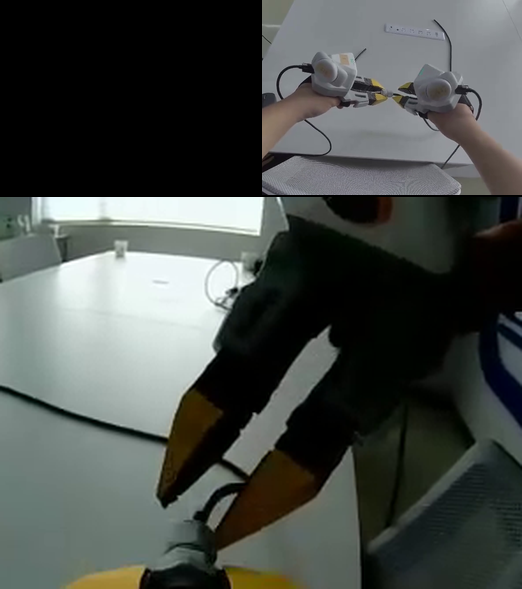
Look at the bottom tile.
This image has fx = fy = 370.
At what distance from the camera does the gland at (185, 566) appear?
9.7 cm from the camera.

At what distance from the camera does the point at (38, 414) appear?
44.1 cm from the camera.

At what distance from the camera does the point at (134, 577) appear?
9.1 cm from the camera.

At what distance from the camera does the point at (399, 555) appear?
30.6 cm from the camera.

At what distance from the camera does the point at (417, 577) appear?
27.7 cm from the camera.

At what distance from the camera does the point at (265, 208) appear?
210.0 cm from the camera.

